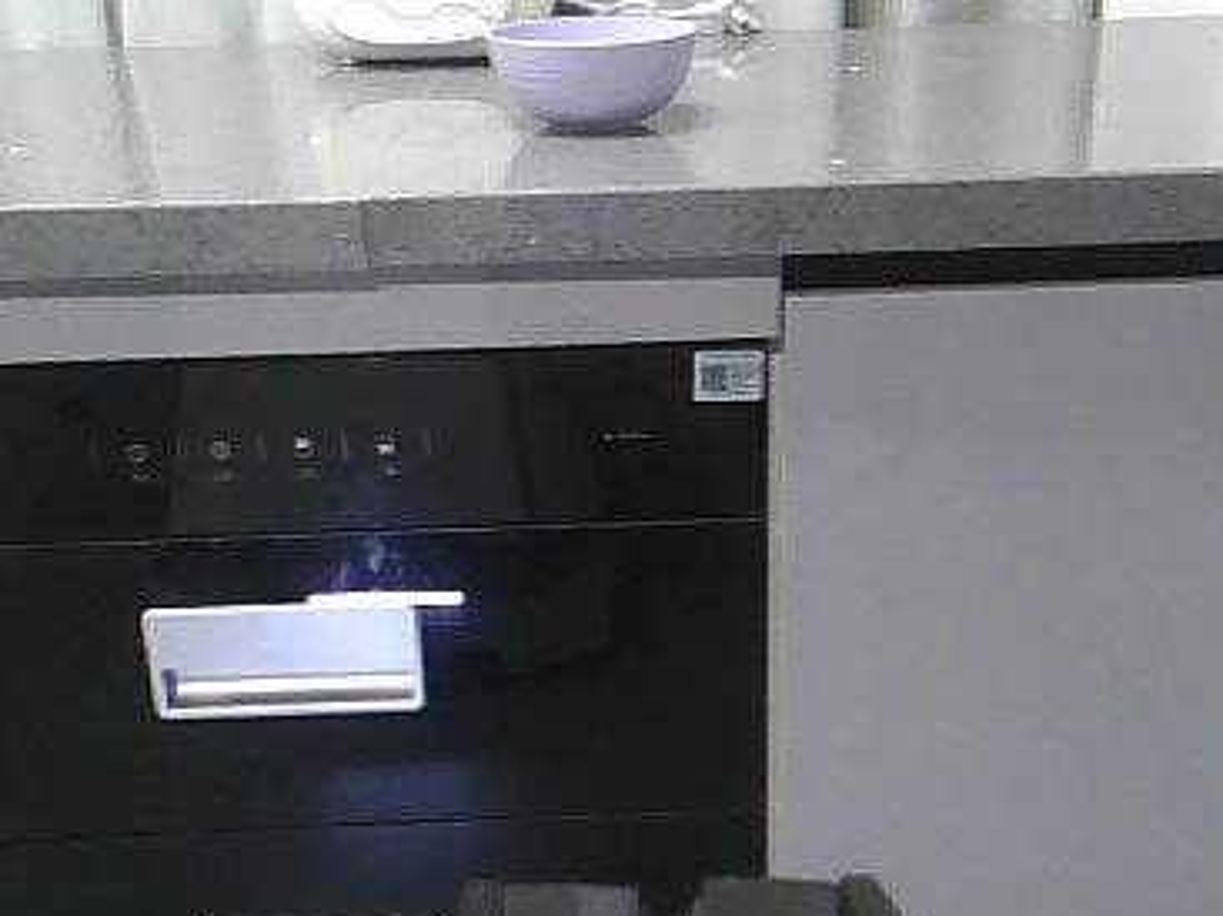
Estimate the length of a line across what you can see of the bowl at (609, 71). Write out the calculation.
True span ≈ 11.4 cm
Opposite edges: (503, 76), (687, 69)
Apparent span = √((687 - 503)² + (76 - 69)²) = 184 px
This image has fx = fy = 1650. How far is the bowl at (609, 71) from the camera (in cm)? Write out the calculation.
Depth = focal length · true span / apparent span = 1650 · 11.4 / 184 = 102.2 cm
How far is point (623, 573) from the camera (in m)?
1.01
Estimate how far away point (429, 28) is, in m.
1.29
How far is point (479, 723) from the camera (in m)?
1.05
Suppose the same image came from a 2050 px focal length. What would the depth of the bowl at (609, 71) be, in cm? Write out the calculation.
Depth = focal length · true span / apparent span = 2050 · 11.4 / 184 = 127.0 cm
